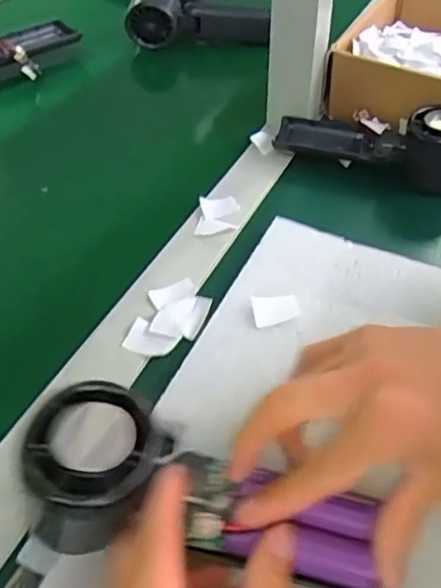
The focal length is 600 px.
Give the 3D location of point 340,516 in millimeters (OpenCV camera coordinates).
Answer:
(56, 99, 284)

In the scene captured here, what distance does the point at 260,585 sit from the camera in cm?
24.2

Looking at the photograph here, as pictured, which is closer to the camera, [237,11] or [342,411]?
[342,411]

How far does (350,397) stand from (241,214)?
0.223 metres

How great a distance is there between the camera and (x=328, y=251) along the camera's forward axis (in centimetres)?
40.9

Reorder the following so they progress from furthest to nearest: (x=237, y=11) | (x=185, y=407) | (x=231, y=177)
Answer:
(x=237, y=11) → (x=231, y=177) → (x=185, y=407)

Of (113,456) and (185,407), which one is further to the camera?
(185,407)

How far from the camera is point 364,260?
0.401 metres

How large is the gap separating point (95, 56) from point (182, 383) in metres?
0.429

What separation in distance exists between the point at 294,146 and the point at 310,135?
0.031 meters

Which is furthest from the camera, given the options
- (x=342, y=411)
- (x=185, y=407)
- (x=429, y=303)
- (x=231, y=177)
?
(x=231, y=177)

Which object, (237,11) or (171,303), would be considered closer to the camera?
(171,303)

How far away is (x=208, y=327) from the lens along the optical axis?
375 millimetres

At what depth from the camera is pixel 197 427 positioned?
0.336 m

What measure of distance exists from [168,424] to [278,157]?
25.2cm

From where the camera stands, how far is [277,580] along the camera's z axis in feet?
0.806

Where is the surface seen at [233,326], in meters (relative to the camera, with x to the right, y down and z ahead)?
(0.009, 0.018, 0.373)

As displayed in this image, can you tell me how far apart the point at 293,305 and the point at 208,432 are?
0.095m

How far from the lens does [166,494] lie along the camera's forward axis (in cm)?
25.7

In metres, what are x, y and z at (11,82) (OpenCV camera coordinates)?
(-0.202, -0.208, 0.594)

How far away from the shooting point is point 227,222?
0.445 m

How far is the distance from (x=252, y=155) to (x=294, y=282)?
15.4 cm

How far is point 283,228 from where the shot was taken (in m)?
0.423
